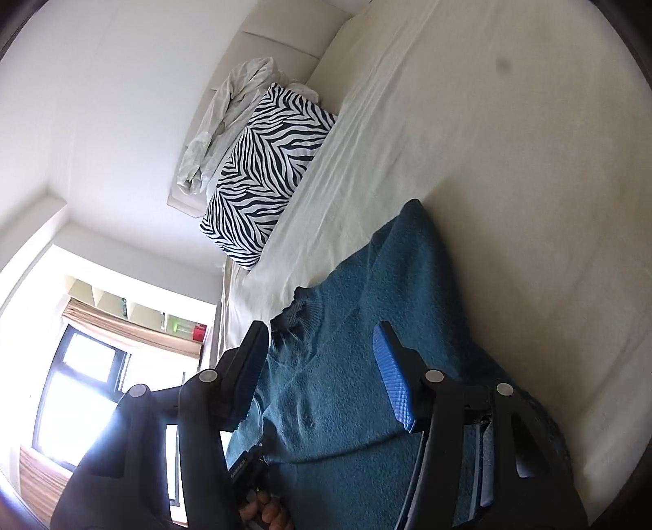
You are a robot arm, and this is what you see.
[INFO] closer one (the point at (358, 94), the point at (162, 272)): point at (358, 94)
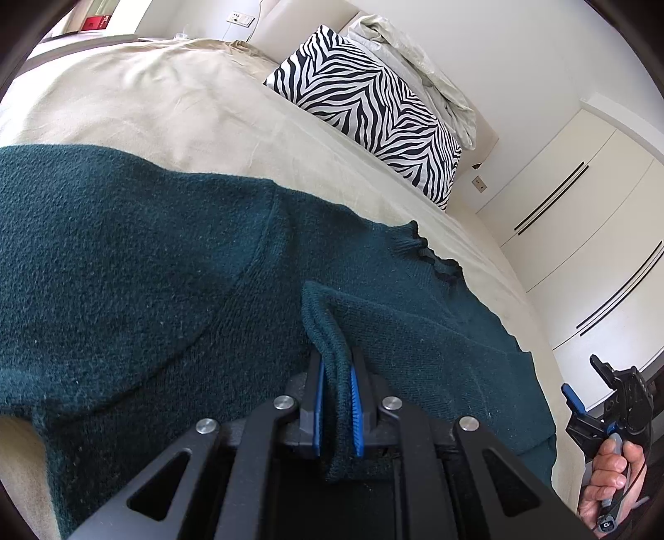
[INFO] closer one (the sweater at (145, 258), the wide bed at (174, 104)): sweater
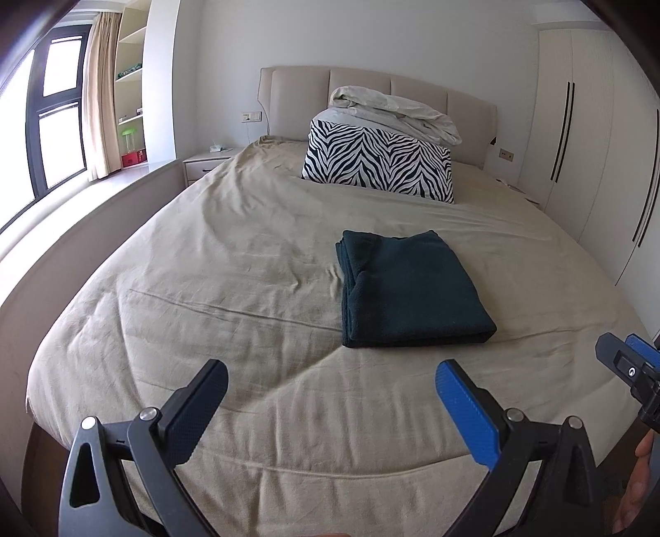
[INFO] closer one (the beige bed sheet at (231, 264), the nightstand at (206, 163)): beige bed sheet
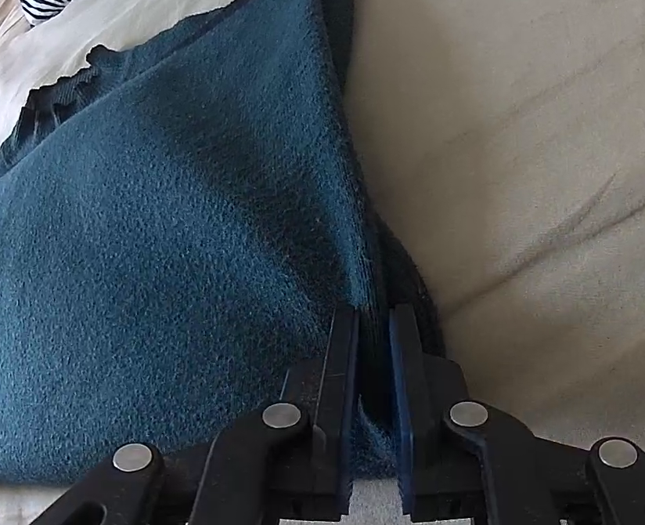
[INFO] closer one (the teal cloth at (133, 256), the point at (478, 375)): point at (478, 375)
